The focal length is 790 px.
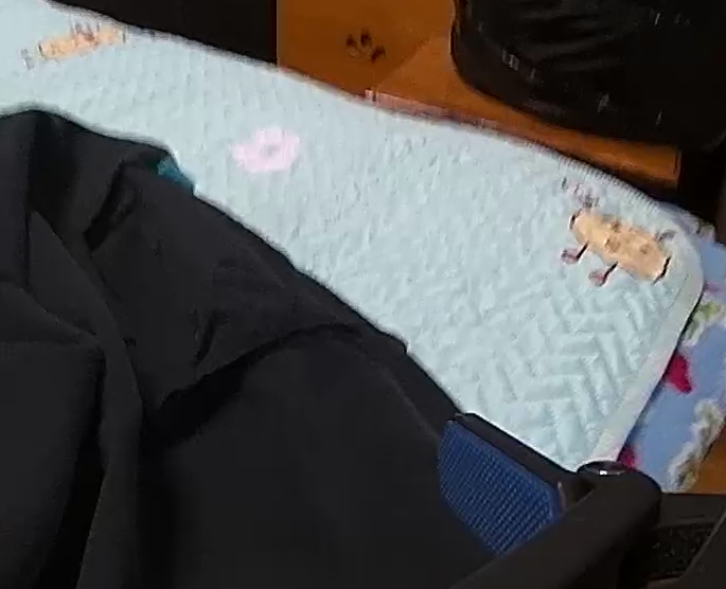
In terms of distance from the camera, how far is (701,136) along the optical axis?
28.94 inches

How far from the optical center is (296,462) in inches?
10.72

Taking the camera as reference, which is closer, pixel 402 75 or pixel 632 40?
pixel 632 40

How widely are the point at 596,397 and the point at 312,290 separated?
142mm

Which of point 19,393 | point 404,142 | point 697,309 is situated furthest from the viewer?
point 404,142

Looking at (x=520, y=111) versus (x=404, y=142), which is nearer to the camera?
(x=404, y=142)

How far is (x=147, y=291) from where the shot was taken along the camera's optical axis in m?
0.309

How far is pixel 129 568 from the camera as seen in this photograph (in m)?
0.214

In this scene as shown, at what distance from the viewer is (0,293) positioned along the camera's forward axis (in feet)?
0.977

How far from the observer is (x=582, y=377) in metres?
0.364

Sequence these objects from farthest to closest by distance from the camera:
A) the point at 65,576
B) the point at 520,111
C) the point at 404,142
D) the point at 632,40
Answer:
the point at 520,111
the point at 632,40
the point at 404,142
the point at 65,576

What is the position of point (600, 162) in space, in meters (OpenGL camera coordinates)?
(0.226, 0.118, -0.710)

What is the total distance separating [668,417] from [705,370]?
0.173 feet

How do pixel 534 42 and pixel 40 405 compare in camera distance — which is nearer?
pixel 40 405

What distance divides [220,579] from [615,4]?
1.926 ft

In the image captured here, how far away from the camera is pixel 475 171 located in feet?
1.706

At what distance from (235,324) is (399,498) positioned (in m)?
0.090

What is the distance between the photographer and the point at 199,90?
23.74 inches

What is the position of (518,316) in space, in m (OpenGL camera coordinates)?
(0.081, -0.012, -0.402)

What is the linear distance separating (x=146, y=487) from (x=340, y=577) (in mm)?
70

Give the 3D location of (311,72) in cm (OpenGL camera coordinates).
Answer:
(-8.5, 38.9, -134.8)

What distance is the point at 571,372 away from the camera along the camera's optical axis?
1.205 ft

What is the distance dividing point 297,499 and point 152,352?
0.080m
